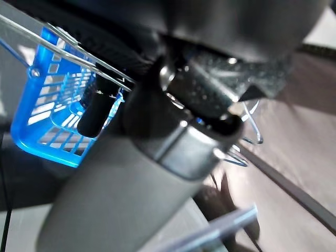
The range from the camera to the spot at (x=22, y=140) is 0.22 meters.
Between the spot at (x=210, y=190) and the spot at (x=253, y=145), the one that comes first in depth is the spot at (x=253, y=145).
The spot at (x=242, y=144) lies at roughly 0.85 meters from the camera.
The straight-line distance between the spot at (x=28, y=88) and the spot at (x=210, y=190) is 0.98 meters.
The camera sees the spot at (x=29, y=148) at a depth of 0.23 meters.
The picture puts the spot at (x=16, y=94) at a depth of 0.46 meters.
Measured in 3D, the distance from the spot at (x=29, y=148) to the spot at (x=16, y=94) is 0.37 meters.
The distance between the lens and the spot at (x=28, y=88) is 0.20 meters.
